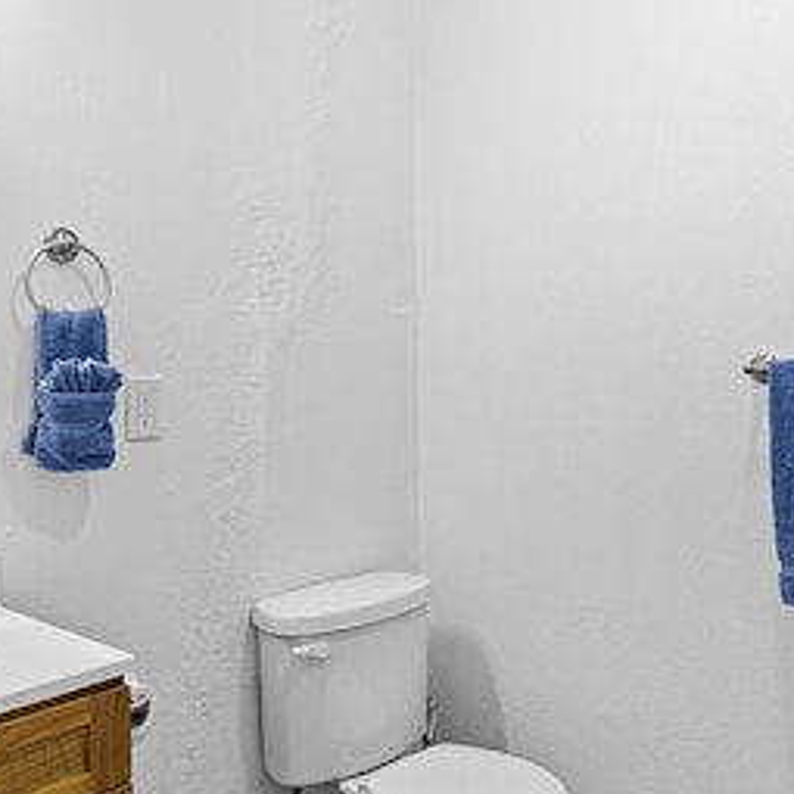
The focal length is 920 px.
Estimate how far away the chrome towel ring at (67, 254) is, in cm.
168.5
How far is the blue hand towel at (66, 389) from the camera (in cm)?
163.8
